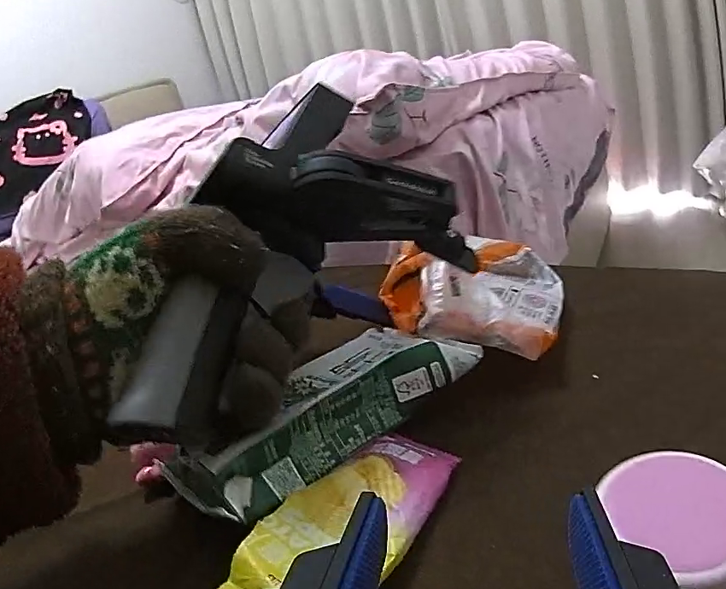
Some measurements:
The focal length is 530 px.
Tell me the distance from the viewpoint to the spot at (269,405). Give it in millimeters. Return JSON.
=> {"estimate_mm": 222}
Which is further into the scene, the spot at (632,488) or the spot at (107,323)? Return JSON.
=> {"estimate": "spot at (107,323)"}
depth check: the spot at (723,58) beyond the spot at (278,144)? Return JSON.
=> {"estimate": true}
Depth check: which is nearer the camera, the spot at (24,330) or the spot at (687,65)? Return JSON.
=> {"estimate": "spot at (24,330)"}
